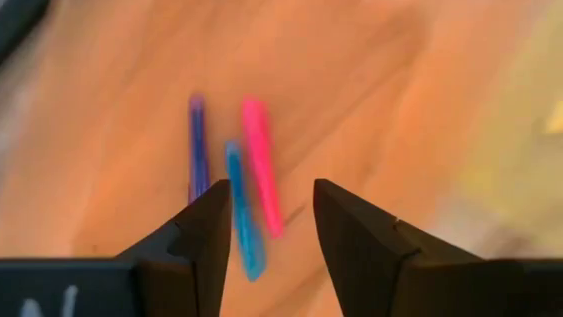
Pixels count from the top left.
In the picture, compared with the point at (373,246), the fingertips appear higher.
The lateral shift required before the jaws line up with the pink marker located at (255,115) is 0.004 metres to the left.
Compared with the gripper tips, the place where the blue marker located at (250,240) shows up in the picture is lower.
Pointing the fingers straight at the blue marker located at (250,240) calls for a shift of 0.007 metres to the left and 0.075 metres down.
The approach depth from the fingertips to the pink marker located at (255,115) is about 0.096 metres.
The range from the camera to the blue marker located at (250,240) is 0.206 metres.
